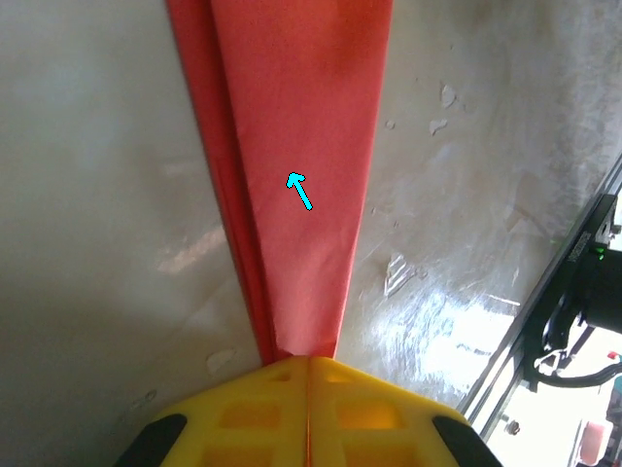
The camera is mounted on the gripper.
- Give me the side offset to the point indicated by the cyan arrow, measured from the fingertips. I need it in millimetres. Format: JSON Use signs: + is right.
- {"right_mm": -3}
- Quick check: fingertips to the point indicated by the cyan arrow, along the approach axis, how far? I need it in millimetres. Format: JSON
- {"estimate_mm": 8}
